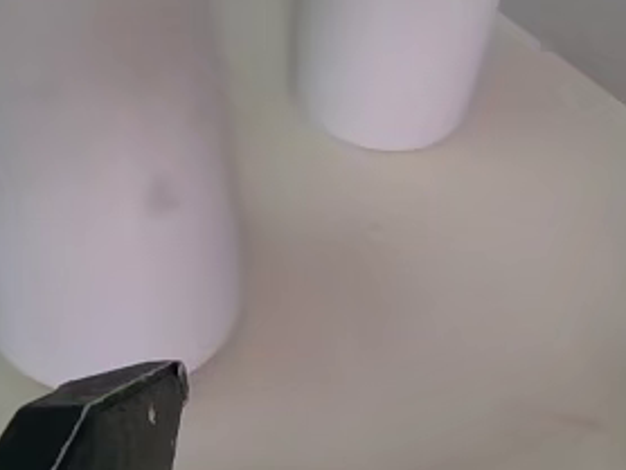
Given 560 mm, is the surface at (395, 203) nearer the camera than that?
Yes.
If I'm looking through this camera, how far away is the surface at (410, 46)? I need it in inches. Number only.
12.6
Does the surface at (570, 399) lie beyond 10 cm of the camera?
Yes.
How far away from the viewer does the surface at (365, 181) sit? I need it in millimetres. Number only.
350
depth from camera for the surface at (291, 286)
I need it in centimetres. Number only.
31.1
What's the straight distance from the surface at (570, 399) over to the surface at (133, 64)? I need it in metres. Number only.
0.182
